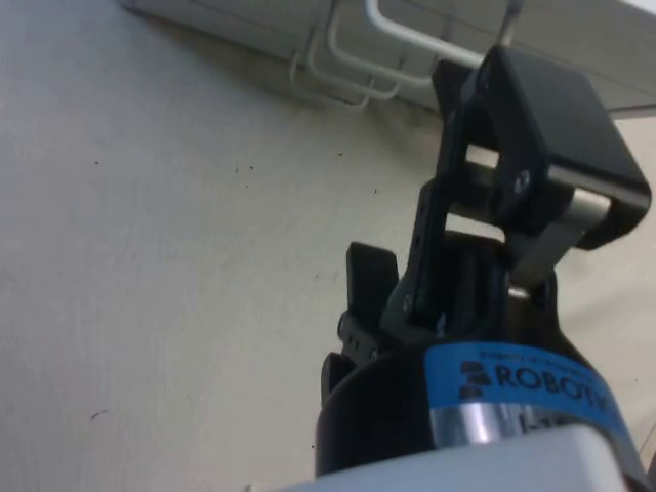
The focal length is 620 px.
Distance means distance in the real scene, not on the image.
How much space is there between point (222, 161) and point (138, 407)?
0.767ft

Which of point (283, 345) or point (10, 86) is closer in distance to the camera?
point (10, 86)

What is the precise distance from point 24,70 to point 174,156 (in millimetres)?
135

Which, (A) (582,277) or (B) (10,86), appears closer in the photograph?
(B) (10,86)

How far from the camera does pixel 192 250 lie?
555mm

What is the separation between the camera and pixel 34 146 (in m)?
0.520

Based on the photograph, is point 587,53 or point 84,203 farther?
point 84,203

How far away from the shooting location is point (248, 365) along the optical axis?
0.579 m

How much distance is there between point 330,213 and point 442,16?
277 millimetres

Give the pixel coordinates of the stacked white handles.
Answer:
[420,41]

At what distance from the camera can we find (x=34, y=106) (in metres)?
0.516

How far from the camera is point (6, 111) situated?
512 mm

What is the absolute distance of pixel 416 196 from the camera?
0.587m

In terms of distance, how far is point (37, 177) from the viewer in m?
0.524

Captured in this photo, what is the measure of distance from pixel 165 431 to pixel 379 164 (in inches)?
12.35

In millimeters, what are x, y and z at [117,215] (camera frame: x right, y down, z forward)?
(-183, -36, 540)

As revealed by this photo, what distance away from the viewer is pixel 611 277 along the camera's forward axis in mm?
636

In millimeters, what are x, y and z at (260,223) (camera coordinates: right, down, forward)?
(-63, -30, 563)
